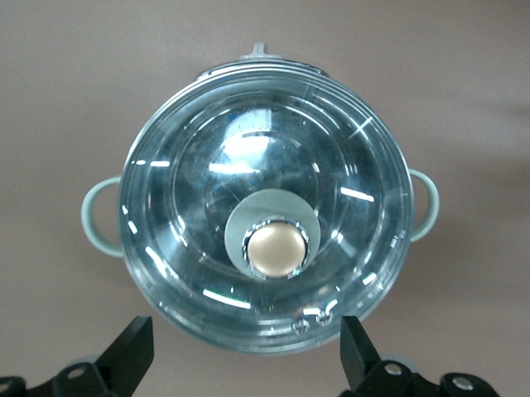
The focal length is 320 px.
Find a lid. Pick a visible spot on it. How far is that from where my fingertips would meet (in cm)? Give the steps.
Where the fingertips would meet: at (247, 323), depth: about 16.4 cm
Lid: at (266, 190), depth: about 23.0 cm
Ahead = object depth - fingertip depth = 23.0 - 16.4 = 6.6 cm
Right of the fingertips: about 0.9 cm
Down from the fingertips: about -7.0 cm
Distance = sqrt(ahead^2 + right^2 + down^2) = sqrt(6.6^2 + 0.9^2 + (-7.0)^2) = 9.7 cm
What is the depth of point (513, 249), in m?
0.440
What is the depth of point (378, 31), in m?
0.360
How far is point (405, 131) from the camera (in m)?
0.389
